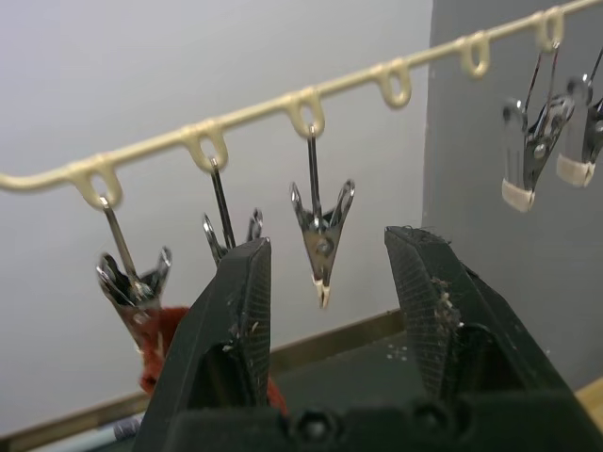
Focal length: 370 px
**Estimate depth: pixel (164, 380).**
It's about 6.3 centimeters away.

**Say how far pixel (570, 117) is from pixel (453, 369).**
Roughly 21.4 centimeters in a straight line.

**What distance separates pixel (442, 284) from the camera?**
It's 7.2 centimeters away.

**How far off is pixel (453, 369) from whoever took this picture?**
Somewhere near 6.8 centimeters.

**Estimate depth: pixel (476, 308).**
That's 6.8 centimeters.

**Identify the one closer to the camera: pixel (462, 358) or pixel (570, 117).**
Pixel (462, 358) is in front.

**Estimate the distance that separates pixel (232, 345) and pixel (442, 284).**
Somewhere around 4.1 centimeters.

